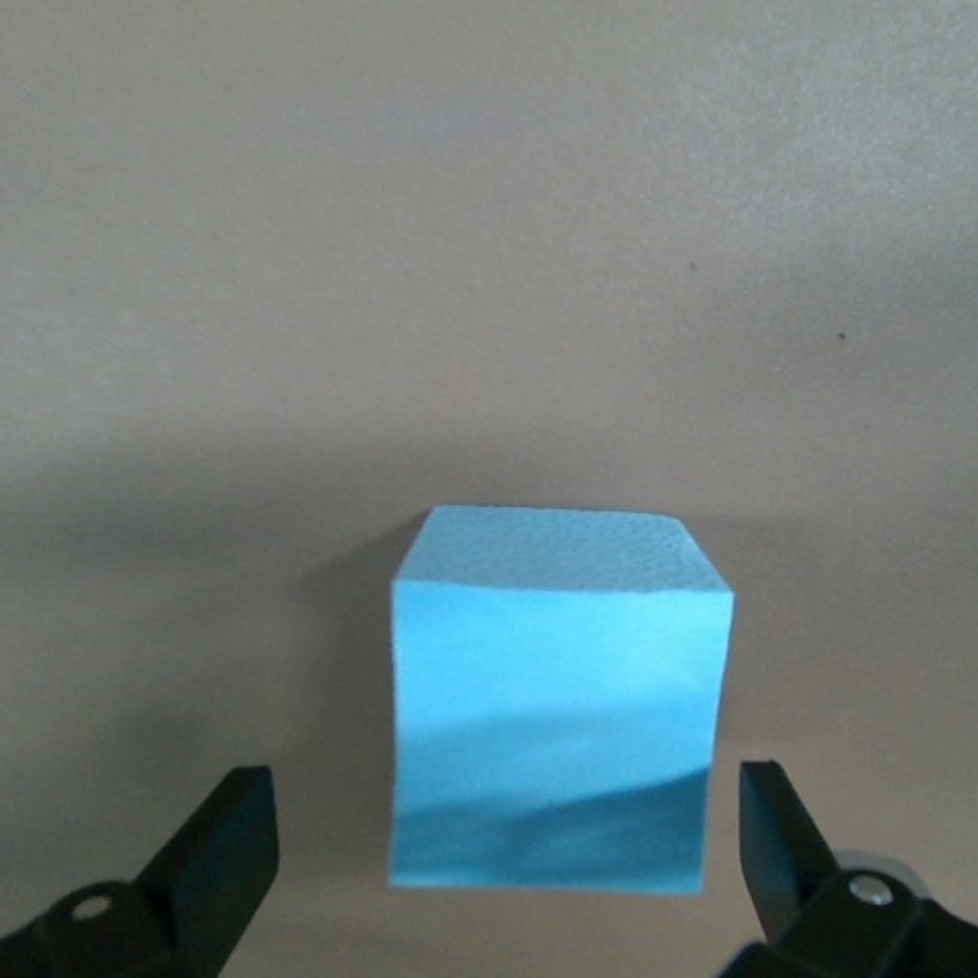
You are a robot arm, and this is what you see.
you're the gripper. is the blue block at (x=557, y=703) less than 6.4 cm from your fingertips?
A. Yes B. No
A

